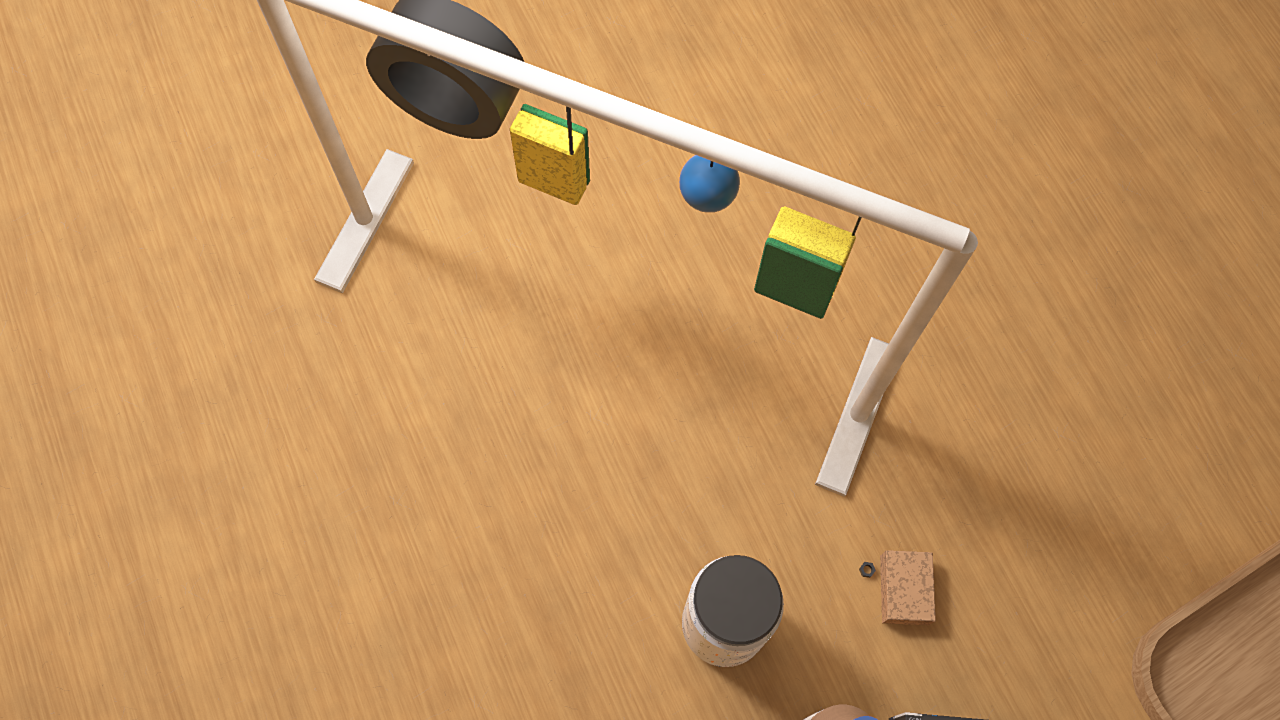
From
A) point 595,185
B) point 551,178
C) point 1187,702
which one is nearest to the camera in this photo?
point 551,178

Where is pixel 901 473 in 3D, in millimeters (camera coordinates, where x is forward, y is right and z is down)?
(1177, 249, 108)

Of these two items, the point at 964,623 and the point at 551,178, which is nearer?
the point at 551,178

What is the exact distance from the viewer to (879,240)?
1.260 meters

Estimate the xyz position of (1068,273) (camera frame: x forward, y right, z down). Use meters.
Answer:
(1.251, 0.435, -0.088)

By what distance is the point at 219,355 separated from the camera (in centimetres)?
120.6

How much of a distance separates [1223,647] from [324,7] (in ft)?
3.100

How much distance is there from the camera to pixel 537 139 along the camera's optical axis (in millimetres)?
941

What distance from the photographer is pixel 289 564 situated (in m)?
1.138

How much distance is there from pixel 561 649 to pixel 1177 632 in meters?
0.562

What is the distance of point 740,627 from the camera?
3.223 feet

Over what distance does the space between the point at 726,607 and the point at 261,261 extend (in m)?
0.596

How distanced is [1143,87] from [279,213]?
0.924 metres

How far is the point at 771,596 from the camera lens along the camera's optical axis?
0.991m

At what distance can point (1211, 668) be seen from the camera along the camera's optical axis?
1.116m

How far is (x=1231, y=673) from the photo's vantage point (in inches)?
43.88

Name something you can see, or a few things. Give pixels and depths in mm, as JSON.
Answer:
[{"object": "jar", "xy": [732, 610], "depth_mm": 987}]
